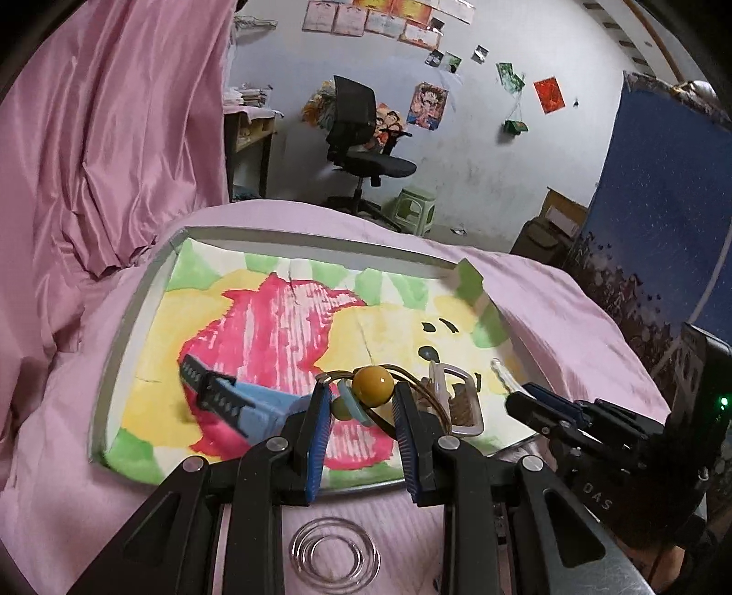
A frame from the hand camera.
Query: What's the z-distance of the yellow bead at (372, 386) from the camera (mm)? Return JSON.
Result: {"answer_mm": 112}
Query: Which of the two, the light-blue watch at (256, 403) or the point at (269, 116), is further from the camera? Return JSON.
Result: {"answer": "point at (269, 116)"}
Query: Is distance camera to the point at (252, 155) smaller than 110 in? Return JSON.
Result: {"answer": true}
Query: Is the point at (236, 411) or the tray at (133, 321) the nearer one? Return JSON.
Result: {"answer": "point at (236, 411)"}
